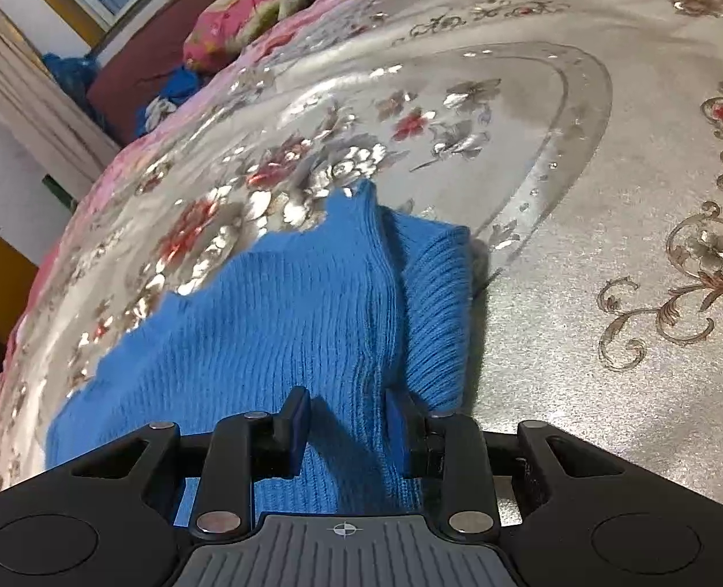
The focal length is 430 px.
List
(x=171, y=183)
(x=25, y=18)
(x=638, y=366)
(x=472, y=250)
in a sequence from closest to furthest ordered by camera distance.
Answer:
(x=638, y=366) → (x=472, y=250) → (x=171, y=183) → (x=25, y=18)

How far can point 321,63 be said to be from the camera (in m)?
0.521

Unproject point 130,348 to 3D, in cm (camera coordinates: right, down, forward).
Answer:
(-19.8, 4.8, 33.2)

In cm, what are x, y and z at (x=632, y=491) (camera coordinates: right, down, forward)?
(4.7, 3.4, 5.8)

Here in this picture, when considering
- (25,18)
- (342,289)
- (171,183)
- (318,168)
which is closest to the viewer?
(342,289)

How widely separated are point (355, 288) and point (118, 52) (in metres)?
2.404

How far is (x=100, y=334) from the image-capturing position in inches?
17.05

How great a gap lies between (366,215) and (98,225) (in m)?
0.726

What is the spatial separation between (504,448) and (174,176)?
641mm

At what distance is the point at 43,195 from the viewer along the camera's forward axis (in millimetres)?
1978

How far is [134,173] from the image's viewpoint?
0.843 meters

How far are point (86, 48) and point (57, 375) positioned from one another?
2262 mm

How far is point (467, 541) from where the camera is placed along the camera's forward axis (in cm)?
5.4

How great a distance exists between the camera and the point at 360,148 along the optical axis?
1.128 feet

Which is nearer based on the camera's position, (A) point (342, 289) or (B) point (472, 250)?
(A) point (342, 289)

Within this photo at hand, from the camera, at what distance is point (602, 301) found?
0.511 feet

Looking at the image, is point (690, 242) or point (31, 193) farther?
point (31, 193)

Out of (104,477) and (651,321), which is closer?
(104,477)

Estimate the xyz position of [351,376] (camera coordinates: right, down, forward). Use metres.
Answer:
(-0.004, 0.030, 0.154)

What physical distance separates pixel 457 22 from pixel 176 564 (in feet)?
1.685

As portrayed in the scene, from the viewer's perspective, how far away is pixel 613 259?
16.2 cm

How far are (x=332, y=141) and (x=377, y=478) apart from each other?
31.6 cm

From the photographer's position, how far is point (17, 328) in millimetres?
840
